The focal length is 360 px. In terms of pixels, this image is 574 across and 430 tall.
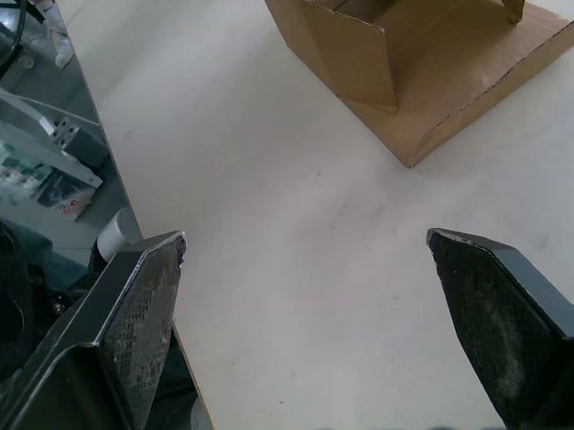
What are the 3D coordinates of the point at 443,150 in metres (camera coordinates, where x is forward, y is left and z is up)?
(0.152, -0.067, 0.028)

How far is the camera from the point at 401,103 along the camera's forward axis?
17.1cm

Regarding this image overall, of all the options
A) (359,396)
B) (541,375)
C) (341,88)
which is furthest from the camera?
(341,88)

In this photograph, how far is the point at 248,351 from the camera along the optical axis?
0.530 ft

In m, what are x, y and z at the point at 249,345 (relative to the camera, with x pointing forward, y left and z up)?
(0.162, 0.017, -0.060)

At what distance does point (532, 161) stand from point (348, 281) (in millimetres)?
86

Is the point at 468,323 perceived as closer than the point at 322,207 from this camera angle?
Yes

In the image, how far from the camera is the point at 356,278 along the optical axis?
15.1 centimetres

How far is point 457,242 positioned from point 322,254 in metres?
0.080

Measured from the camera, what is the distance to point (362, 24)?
0.130 meters

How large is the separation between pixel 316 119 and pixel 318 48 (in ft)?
0.116

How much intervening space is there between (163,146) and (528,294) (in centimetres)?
22.8

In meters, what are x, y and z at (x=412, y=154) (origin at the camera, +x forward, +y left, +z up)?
(0.157, -0.055, 0.027)

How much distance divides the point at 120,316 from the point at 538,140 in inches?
6.06

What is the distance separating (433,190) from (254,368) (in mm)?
109

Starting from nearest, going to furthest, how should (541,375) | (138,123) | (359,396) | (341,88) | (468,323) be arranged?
1. (541,375)
2. (468,323)
3. (359,396)
4. (341,88)
5. (138,123)

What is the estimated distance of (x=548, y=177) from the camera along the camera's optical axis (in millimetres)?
130

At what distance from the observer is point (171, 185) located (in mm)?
225

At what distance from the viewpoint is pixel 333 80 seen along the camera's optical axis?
18.4 centimetres

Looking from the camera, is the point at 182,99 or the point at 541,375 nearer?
the point at 541,375

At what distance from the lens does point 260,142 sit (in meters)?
0.204

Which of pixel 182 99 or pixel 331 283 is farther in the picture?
pixel 182 99

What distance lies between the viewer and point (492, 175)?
5.50 inches
